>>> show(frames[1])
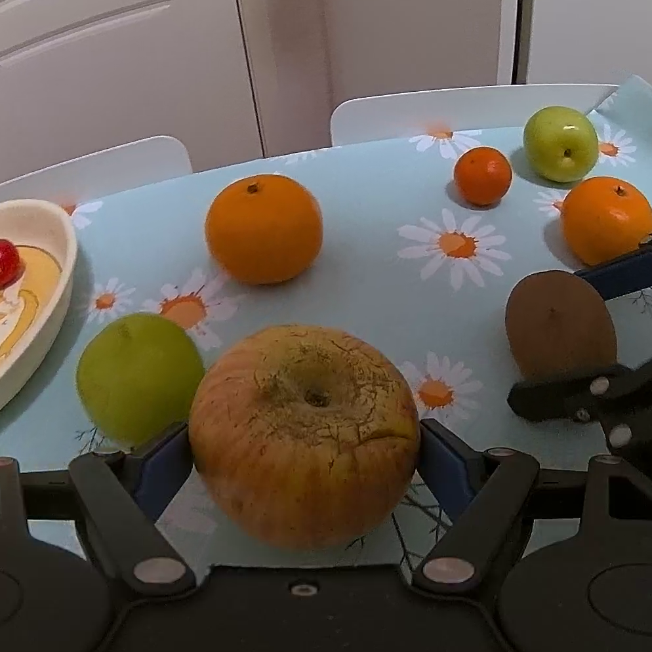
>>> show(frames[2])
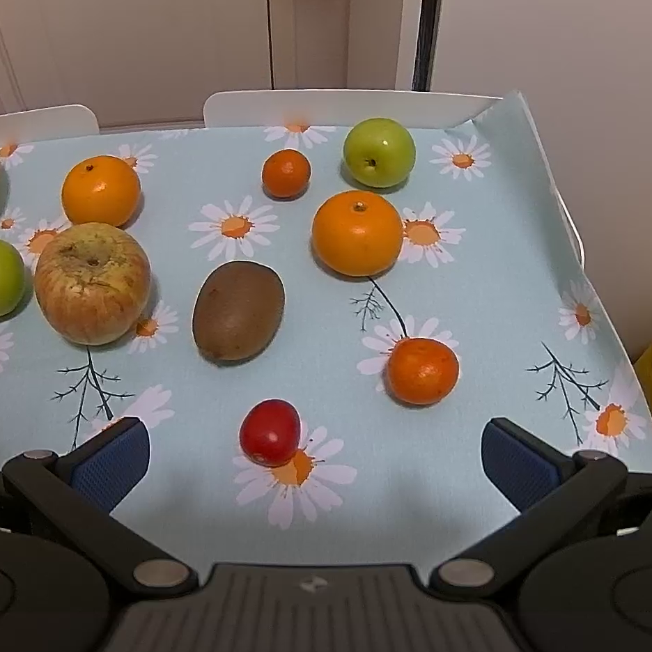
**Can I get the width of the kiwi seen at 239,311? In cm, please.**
4.9 centimeters.

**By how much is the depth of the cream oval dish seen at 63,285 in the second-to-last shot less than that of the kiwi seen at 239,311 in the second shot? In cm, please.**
6.2 centimeters.

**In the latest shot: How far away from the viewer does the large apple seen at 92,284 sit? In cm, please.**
26.7 centimeters.

